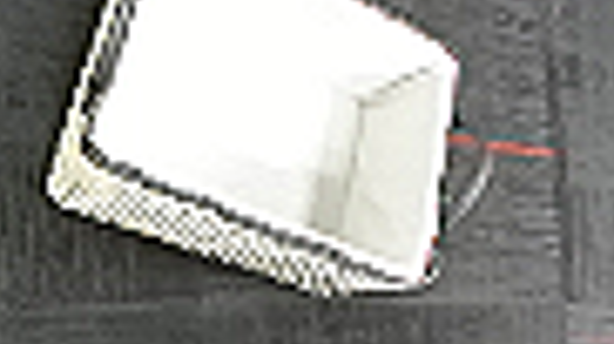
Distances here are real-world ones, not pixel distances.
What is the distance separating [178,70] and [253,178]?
15.8 cm

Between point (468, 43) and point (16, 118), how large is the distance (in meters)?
0.71

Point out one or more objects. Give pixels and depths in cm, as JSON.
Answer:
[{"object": "basket", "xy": [259, 104], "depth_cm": 77.5}]

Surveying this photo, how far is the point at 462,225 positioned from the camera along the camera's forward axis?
947 millimetres

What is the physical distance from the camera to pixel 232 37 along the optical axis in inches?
30.05

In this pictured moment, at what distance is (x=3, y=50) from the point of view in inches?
24.64

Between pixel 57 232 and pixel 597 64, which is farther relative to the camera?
pixel 597 64

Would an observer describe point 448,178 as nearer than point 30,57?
No

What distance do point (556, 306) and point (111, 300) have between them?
2.357 feet

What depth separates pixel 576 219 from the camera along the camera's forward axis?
108.7 centimetres

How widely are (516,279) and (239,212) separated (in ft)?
1.93

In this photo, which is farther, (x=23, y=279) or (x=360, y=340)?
(x=360, y=340)

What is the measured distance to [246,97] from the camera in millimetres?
766

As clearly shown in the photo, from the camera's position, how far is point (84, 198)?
579 millimetres

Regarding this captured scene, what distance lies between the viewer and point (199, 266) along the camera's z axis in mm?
703

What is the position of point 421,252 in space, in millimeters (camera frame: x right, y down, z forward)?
(118, 86, 660)

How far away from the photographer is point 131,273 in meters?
0.66

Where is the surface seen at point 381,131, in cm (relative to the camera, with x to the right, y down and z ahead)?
(9.0, -5.0, 80.1)
